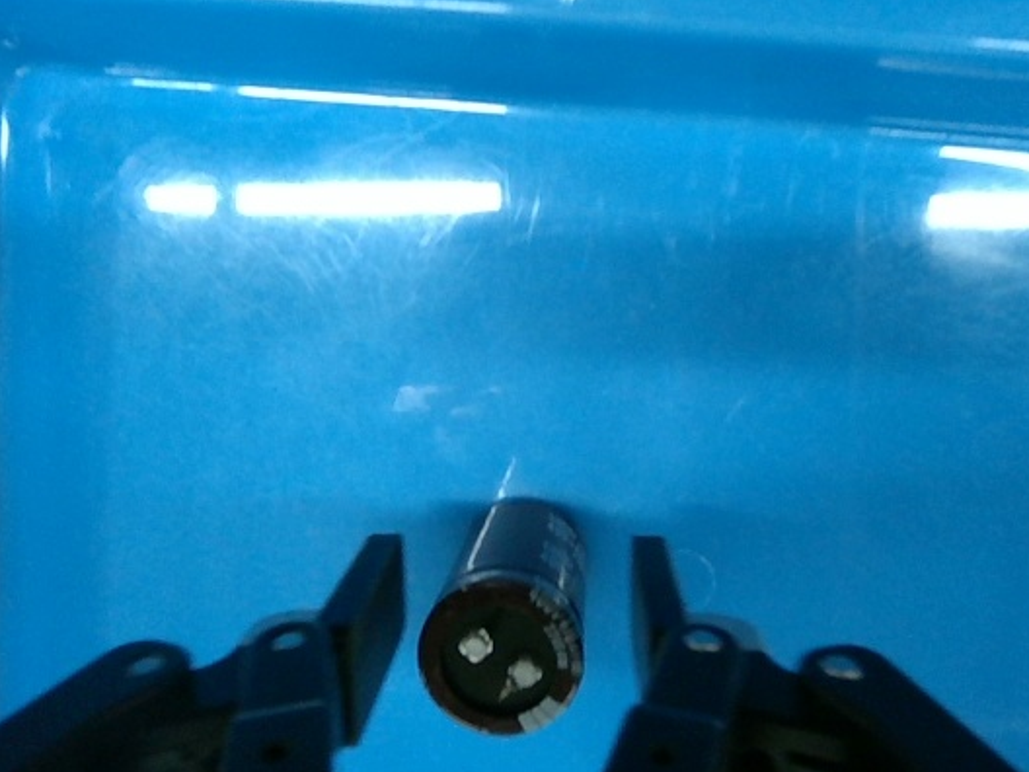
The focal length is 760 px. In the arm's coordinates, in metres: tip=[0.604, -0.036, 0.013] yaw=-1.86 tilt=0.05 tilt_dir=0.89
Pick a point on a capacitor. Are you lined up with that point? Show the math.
Capacitor: at (501, 656)
Where the gripper would land: (514, 604)
Gap right in the image ≈ 0.002 m
Gap up in the image ≈ 0.006 m (as if seen from straight overhead; perspective puts the point's pixel below the landing spot)
Image right, in the arm's axes = (cos(yaw), sin(yaw)) = (cos(-1.86), sin(-1.86)) = (-0.285, -0.958)
Image up, in the arm's axes = (-sin(yaw), cos(yaw)) = (0.958, -0.285)
Move = gap right × image right + gap up × image up = 0.002 × (-0.285, -0.958) + 0.006 × (0.958, -0.285) = (0.005, -0.004) m
New position = tip + move = (0.604, -0.036) + (0.005, -0.004) = (0.609, -0.040) m
Distance to move = √(0.005² + (-0.004)²) = 0.006 m
Lined up (within 0.02 m)? 0.006 < 0.02, so yes
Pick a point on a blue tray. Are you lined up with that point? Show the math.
Blue tray: at (336, 240)
Where the gripper would land: (514, 604)
Gap right in the image ≈ -0.040 m
Gap up in the image ≈ 0.080 m
Image right, in the arm's axes = (cos(yaw), sin(yaw)) = (cos(-1.86), sin(-1.86)) = (-0.285, -0.958)
Image up, in the arm's axes = (-sin(yaw), cos(yaw)) = (0.958, -0.285)
Move = gap right × image right + gap up × image up = -0.040 × (-0.285, -0.958) + 0.080 × (0.958, -0.285) = (0.088, 0.016) m
New position = tip + move = (0.604, -0.036) + (0.088, 0.016) = (0.692, -0.020) m
Distance to move = √(0.088² + 0.016²) = 0.089 m
Lined up (within 0.02 m)? 0.089 ≥ 0.02, so no
